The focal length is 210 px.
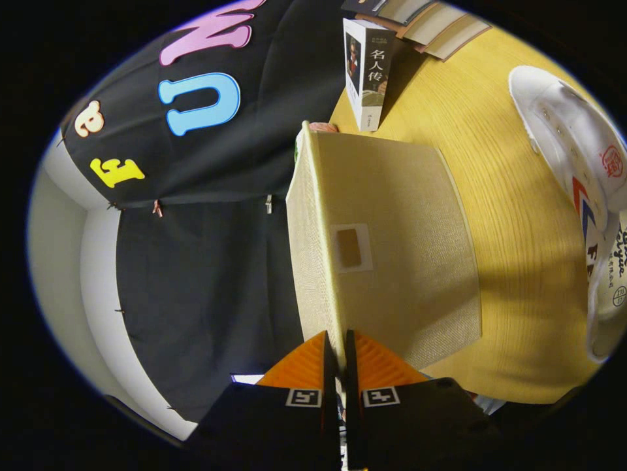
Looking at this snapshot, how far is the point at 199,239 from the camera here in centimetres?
111.7

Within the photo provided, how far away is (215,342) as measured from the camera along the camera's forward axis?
0.98m

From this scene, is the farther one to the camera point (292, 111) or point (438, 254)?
point (292, 111)

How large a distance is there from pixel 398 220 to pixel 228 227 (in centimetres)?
112.0

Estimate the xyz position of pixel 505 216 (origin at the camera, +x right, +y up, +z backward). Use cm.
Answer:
(18.7, 2.4, -14.7)

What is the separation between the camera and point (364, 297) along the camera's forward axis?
0.499 feet

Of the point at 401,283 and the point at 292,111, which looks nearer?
the point at 401,283

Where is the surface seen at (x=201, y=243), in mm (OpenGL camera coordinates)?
(-646, -46, -1113)

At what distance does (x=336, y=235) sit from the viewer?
159mm

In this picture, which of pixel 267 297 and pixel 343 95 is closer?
pixel 343 95

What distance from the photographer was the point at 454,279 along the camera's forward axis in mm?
173

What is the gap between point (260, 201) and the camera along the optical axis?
118.5 cm

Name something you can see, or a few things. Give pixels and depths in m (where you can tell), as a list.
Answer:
- desk [507,261]: 0.147 m
- white shoe [584,163]
- storage box lid [389,243]: 0.167 m

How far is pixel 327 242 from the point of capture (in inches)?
5.56

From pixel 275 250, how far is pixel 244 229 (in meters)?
0.22

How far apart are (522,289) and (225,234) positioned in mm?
1230

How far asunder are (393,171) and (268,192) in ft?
3.50

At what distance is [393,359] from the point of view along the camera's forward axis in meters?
0.09
